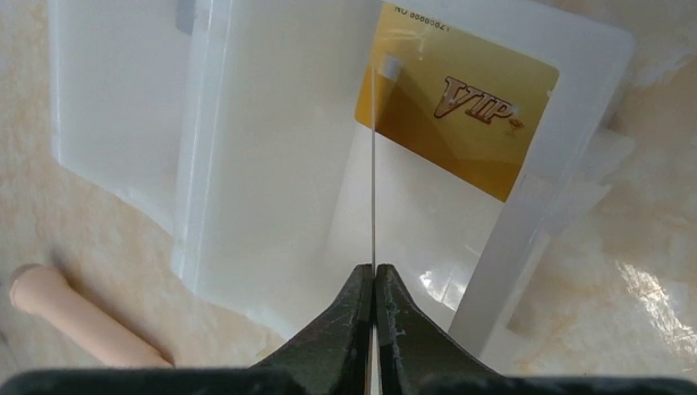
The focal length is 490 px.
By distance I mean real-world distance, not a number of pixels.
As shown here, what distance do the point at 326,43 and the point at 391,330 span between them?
0.123m

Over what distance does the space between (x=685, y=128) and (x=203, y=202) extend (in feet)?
0.546

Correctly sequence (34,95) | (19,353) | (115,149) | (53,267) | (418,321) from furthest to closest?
(19,353)
(53,267)
(34,95)
(115,149)
(418,321)

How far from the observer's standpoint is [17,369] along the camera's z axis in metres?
0.747

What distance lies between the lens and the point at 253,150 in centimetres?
18.6

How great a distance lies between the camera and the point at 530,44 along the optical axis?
3.83 inches

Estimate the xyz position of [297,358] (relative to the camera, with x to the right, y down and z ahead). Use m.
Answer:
(-0.008, 0.026, 0.079)

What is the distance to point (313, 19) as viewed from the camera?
172 millimetres

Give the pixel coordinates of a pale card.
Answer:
(373,182)

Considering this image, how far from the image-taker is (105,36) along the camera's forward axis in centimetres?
24.8

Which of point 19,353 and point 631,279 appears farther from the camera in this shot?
point 19,353

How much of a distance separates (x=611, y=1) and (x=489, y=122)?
0.178 ft

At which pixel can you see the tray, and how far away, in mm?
(272, 158), 195 mm

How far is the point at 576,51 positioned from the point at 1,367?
0.972 m

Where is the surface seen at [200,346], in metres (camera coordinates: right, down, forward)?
(-0.111, 0.113, 0.378)

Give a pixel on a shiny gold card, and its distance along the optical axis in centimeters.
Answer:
(464, 118), 17.3 centimeters

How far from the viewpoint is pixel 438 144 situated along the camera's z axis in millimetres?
182

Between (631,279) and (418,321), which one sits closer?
(418,321)

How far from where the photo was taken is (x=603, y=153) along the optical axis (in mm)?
161

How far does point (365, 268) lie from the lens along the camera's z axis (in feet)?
0.451
